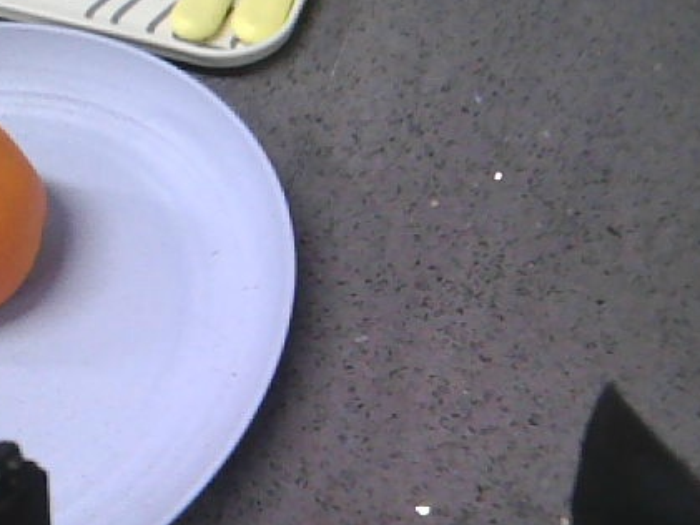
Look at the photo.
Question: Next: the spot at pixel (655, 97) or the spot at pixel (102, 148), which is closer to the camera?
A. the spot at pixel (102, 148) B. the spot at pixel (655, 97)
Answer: A. the spot at pixel (102, 148)

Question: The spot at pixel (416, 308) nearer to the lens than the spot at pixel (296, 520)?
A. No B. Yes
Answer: A. No

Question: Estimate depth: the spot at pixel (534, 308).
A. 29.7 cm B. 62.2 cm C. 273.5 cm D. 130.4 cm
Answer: A. 29.7 cm

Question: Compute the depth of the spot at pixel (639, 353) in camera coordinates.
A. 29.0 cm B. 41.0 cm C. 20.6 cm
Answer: A. 29.0 cm

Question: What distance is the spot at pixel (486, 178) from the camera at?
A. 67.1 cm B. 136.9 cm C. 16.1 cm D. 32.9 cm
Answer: D. 32.9 cm

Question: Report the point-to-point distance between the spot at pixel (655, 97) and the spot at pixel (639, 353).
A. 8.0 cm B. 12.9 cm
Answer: B. 12.9 cm

